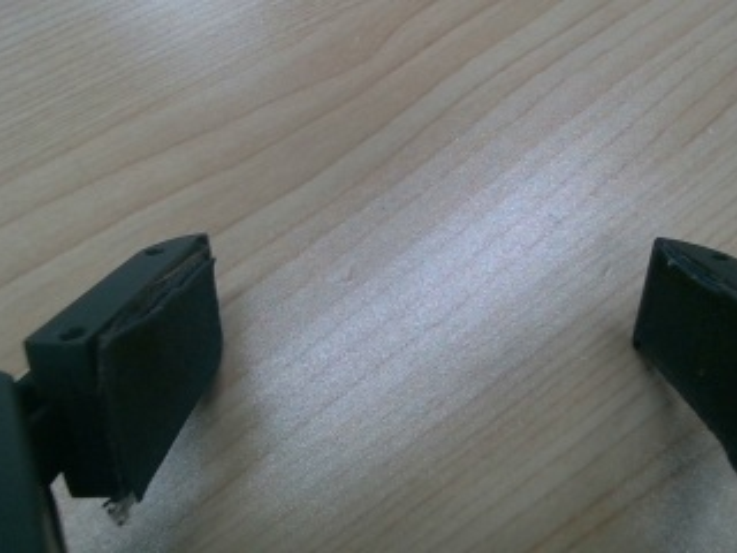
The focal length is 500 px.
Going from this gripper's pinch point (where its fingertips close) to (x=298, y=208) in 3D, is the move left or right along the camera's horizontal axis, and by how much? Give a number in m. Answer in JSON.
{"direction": "left", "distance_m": 0.027}

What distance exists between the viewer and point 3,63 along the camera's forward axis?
134mm

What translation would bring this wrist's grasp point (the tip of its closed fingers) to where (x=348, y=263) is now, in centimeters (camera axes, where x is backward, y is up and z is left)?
(-0.2, -0.2, 1.5)

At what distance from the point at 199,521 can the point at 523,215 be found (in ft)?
0.296

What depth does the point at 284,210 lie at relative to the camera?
0.114 m

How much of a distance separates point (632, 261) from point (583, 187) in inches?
0.82

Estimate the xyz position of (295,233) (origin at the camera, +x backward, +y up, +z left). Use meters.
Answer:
(-0.112, 0.009, 0.016)

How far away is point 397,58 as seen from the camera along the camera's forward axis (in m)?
0.132

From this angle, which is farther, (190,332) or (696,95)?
(696,95)

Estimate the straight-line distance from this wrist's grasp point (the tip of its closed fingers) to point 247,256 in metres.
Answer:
0.037

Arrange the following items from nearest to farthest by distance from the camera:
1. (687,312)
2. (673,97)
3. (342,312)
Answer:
(687,312) < (342,312) < (673,97)

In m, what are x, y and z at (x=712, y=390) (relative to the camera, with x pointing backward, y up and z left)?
(-0.073, -0.017, -0.053)

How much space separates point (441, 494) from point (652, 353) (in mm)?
48

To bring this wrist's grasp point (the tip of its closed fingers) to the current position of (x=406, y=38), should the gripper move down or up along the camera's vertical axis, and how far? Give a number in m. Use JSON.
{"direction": "up", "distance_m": 0.060}

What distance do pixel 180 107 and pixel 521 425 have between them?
109 mm

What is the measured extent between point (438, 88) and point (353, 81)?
0.072ft

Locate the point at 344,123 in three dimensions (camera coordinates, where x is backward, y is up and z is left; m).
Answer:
(-0.124, 0.038, 0.006)

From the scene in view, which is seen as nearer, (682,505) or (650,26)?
(682,505)

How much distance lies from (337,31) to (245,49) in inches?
0.99

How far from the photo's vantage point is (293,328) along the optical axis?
104mm

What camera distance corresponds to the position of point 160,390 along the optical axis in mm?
74

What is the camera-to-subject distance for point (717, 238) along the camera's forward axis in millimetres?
109

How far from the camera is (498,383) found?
0.098 m

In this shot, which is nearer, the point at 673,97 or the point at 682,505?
the point at 682,505

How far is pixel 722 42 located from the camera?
0.132 m

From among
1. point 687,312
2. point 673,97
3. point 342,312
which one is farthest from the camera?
point 673,97

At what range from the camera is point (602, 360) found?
9.9 cm
